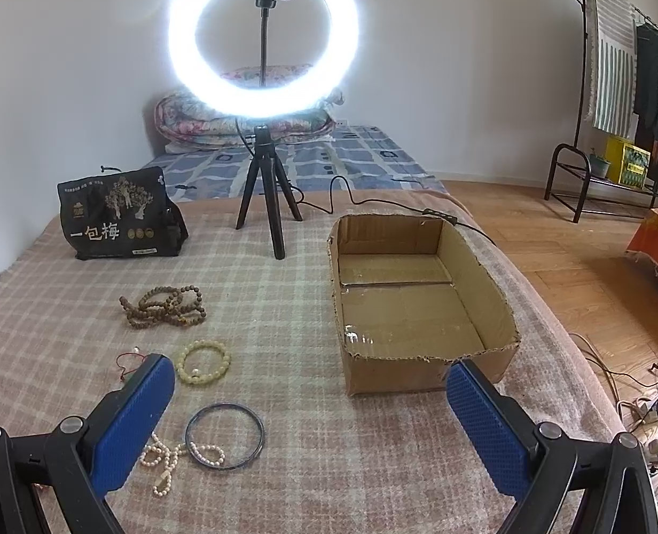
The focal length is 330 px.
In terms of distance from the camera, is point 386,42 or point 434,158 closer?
point 386,42

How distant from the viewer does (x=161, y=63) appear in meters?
1.122

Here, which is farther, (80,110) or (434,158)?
(434,158)

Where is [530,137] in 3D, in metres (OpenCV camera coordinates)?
(1.288, -0.807, 1.684)

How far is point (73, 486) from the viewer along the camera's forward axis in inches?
1.54

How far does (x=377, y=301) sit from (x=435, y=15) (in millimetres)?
1736

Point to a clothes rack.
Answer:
[626, 104]

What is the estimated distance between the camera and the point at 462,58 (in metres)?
1.444

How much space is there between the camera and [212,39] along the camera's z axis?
1.328 metres

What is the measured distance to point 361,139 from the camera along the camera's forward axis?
1328mm

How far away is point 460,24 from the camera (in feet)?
4.362

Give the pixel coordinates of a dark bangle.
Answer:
(225, 435)

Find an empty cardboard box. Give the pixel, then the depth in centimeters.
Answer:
(417, 302), 39.3 centimeters

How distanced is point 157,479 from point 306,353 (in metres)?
0.195

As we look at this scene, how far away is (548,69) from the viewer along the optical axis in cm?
142.5

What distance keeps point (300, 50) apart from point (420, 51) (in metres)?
0.635

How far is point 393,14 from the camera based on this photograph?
1.314 metres

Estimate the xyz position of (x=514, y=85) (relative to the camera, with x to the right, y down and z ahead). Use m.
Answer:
(1.120, -1.066, 1.508)

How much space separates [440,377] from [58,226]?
2.712 ft

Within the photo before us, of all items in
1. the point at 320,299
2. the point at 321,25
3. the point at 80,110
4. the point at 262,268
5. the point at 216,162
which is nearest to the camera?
the point at 320,299
